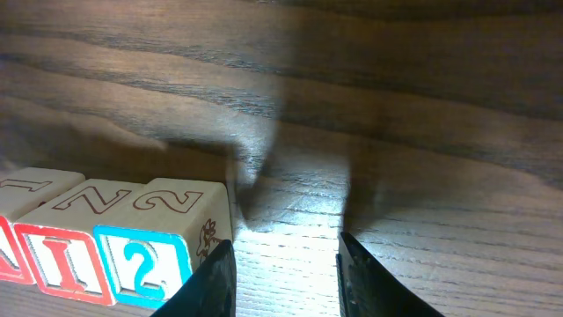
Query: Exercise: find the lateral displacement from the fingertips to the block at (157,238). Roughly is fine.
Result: left: 3 cm
